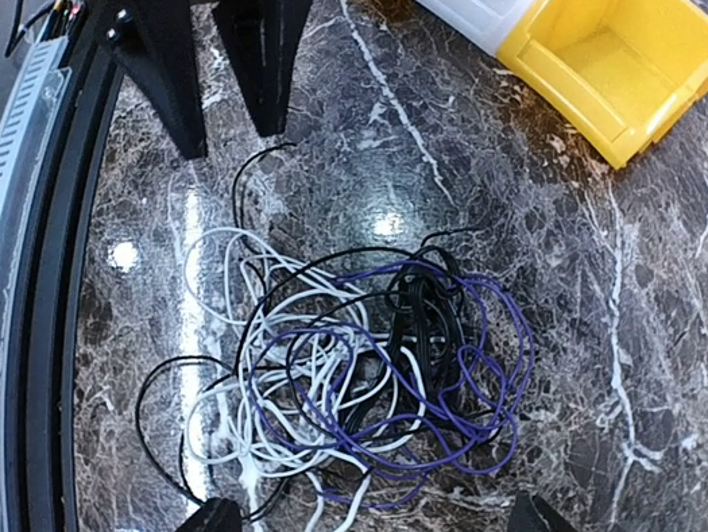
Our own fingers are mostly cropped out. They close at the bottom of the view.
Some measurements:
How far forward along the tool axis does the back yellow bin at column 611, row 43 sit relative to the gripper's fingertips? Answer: 34.5 centimetres.
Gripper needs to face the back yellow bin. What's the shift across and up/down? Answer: Right: 21.6 centimetres, then up: 14.1 centimetres.
